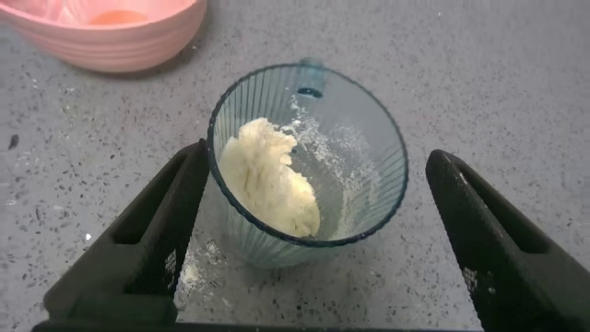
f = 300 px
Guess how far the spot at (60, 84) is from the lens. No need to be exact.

Roughly 22 centimeters.

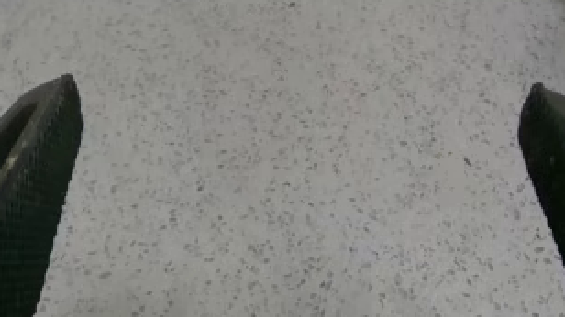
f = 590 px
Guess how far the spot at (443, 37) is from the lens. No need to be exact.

Roughly 42 centimeters.

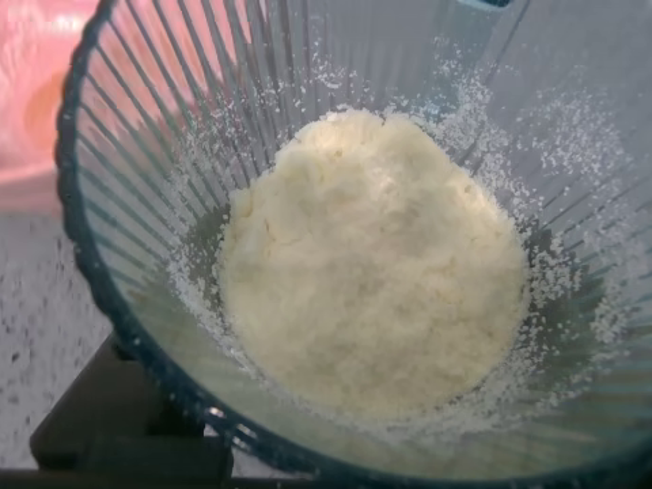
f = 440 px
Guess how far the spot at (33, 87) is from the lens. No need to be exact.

Roughly 22 centimeters.

